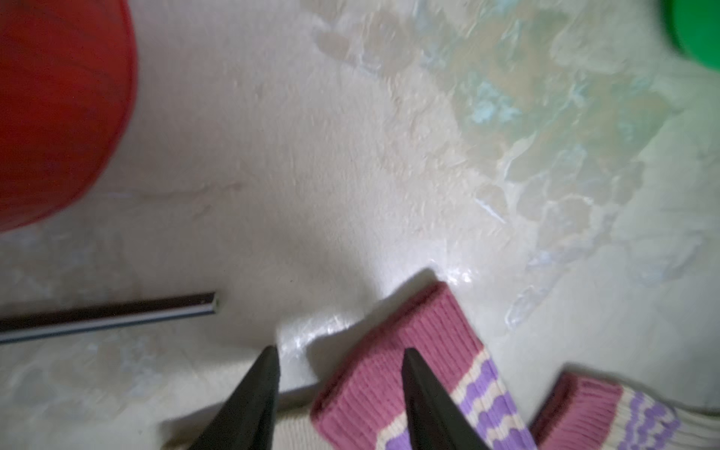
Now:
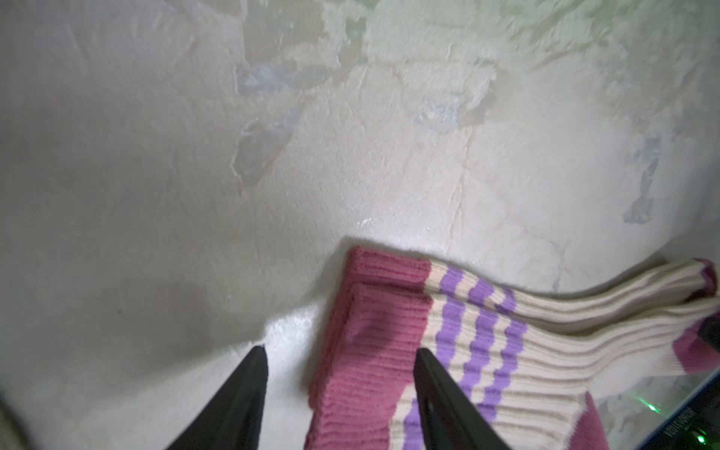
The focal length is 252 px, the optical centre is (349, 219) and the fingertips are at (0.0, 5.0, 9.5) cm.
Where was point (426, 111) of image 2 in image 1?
[641, 272]
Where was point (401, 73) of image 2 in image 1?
[631, 247]
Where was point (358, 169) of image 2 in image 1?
[583, 315]
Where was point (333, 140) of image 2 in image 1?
[572, 297]
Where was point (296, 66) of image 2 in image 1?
[564, 249]
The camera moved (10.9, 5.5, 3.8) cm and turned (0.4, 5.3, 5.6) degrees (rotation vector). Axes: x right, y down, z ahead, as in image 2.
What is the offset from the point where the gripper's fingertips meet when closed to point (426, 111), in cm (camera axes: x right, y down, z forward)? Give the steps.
Match in image 1: (641, 272)
Lens distortion: small
With the camera's turn undone = (641, 272) rotated by (-0.4, -5.3, -5.6) degrees = (595, 244)
Disparity in x = 595 − 426 = 169 px
Pixels from centre = 595 − 349 = 246 px
Depth = (focal length × move right − pixels from centre × move ahead) / disparity = (252 × 10.9 − 246 × 3.8) / 169 = (2746.8 − 934.8) / 169 = 1812 / 169 = 10.7 cm
Right of the camera ≈ 3.3 cm
Down from the camera ≈ -4.3 cm
Offset = (right, down, depth) − fingertips = (3.3, -4.3, 10.7) − (0.0, 5.0, 9.5) = (3.3, -9.3, 1.2) cm
Between the fingers? no
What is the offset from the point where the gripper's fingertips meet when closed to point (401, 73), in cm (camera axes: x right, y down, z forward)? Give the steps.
Match in image 1: (631, 247)
Lens distortion: small
With the camera's turn undone = (631, 247) rotated by (-0.4, -5.3, -5.6) degrees = (585, 222)
Disparity in x = 585 − 401 = 184 px
Pixels from centre = 585 − 349 = 236 px
Depth = (focal length × move right − pixels from centre × move ahead) / disparity = (252 × 10.9 − 236 × 3.8) / 184 = (2746.8 − 896.8) / 184 = 1850 / 184 = 10.1 cm
Right of the camera ≈ 2.1 cm
Down from the camera ≈ -5.5 cm
Offset = (right, down, depth) − fingertips = (2.1, -5.5, 10.1) − (0.0, 5.0, 9.5) = (2.1, -10.5, 0.6) cm
Between the fingers? no
